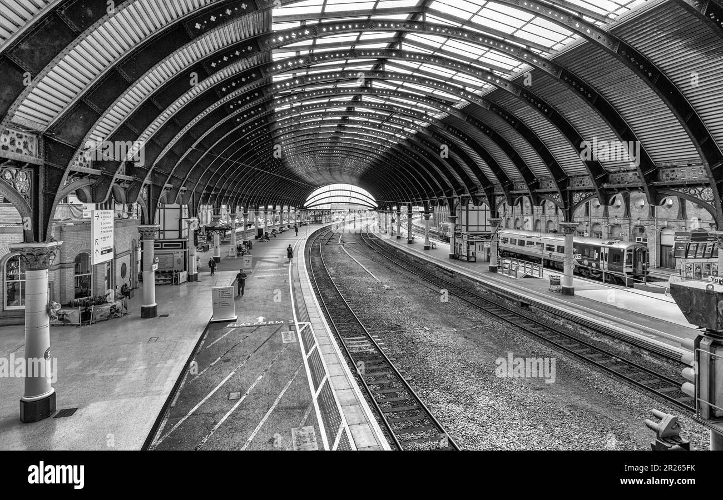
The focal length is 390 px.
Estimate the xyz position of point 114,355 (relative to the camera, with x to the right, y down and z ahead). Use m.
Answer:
(-8.16, 3.50, 12.97)

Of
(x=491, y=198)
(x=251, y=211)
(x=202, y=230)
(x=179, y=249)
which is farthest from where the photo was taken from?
(x=251, y=211)

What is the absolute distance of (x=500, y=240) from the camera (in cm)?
4106

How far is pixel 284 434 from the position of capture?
8.57 metres

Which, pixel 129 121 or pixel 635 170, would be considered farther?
pixel 635 170

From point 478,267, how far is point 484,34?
2085 centimetres

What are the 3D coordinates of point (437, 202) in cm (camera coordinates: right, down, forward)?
(861, -536, 4425)

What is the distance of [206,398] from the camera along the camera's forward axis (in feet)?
34.1

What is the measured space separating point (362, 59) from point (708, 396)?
2065cm

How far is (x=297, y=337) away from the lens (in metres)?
15.6

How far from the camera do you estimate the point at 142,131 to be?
14.4 metres

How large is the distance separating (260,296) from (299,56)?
13.0 metres

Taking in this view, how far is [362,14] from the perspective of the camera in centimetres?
1489

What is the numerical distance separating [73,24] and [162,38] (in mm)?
3673

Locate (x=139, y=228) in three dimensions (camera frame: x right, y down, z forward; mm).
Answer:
(-10172, -1008, 18031)

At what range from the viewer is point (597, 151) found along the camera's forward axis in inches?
785

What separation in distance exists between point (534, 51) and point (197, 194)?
2315 centimetres

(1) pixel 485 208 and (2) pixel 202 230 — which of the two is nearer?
(1) pixel 485 208

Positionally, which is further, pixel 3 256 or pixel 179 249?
pixel 179 249

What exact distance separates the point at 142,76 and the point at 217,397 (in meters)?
9.20

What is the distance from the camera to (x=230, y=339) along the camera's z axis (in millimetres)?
15375

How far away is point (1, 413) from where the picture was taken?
30.6 ft

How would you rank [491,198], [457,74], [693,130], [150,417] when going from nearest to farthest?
1. [150,417]
2. [693,130]
3. [457,74]
4. [491,198]
